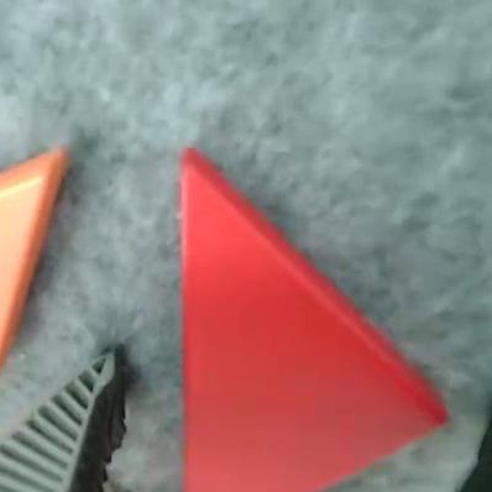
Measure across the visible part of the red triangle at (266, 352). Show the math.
True span ≈ 3.7 cm
Endpoints: (183, 353), (398, 351)
Apparent span = sqrt((398 - 183)^2 + (353 - 351)^2) = 215 px
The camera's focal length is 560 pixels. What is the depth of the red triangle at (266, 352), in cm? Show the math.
Depth = focal length * true span / apparent span = 560 * 3.7 / 215 = 9.6 cm
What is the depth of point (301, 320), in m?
0.09
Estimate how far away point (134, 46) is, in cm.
7.9
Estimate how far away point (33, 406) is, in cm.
10.0
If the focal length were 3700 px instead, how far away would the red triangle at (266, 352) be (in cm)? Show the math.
Depth = focal length * true span / apparent span = 3700 * 3.7 / 215 = 63.7 cm
